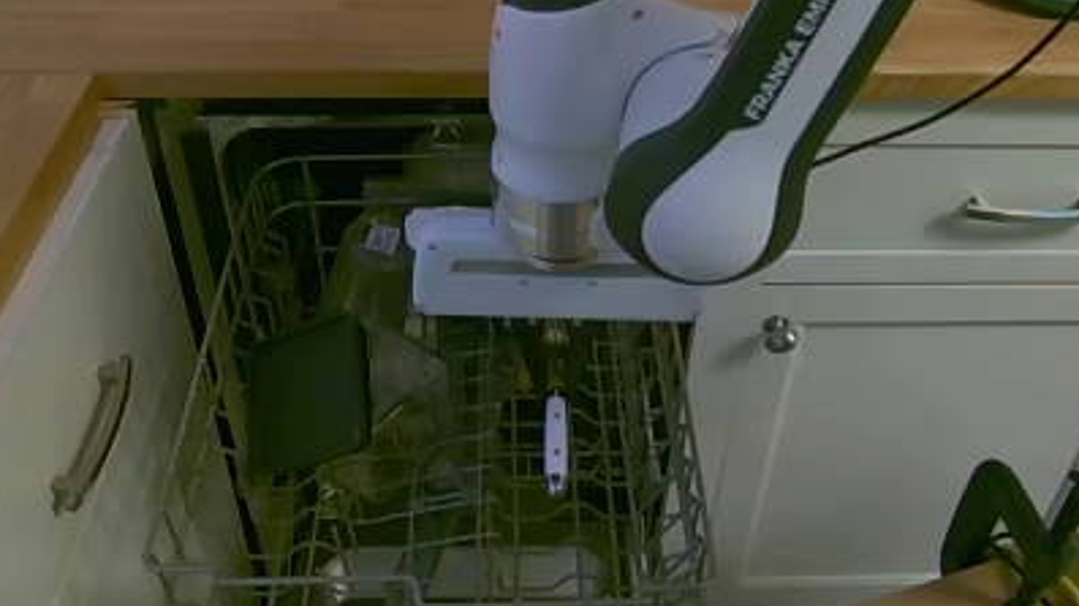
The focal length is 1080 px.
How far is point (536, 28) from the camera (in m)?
0.60
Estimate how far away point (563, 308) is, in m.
0.74
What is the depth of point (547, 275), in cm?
72.6
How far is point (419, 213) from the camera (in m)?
0.72
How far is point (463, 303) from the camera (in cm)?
74.6
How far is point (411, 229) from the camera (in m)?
0.73
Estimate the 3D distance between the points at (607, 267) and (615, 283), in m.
0.01
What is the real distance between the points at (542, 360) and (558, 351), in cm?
1.5
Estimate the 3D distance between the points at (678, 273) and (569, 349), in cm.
22.7
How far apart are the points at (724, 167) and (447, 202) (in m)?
0.23
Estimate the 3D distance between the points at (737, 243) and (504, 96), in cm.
16.6
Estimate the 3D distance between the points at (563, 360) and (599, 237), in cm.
14.4
